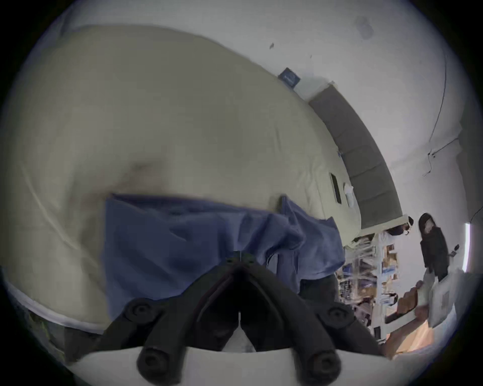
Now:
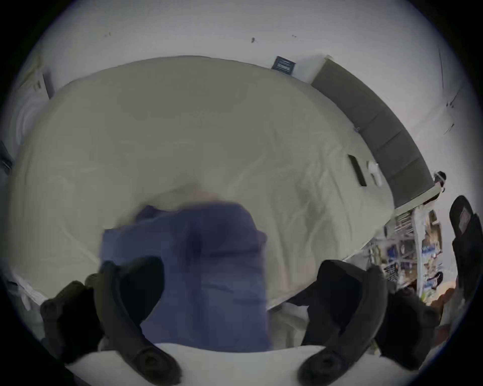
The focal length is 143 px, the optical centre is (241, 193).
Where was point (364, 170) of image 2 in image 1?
[340, 189]
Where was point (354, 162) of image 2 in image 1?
[334, 180]
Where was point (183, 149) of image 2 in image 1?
[197, 119]
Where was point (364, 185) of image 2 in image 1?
[340, 202]
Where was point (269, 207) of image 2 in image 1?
[270, 201]
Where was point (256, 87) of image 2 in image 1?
[265, 89]
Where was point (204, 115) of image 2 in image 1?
[219, 95]
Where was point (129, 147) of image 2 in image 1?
[136, 97]
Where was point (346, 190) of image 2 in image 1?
[327, 203]
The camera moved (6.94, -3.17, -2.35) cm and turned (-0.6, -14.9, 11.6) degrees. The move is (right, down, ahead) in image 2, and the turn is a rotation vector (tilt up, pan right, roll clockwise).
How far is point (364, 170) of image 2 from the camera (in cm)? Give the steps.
Same point in image 1: (340, 189)
Lens distortion: too large to triangulate
Depth: about 48.0 cm
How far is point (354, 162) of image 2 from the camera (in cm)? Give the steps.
Same point in image 1: (334, 180)
Lens distortion: too large to triangulate
Depth: about 46.8 cm
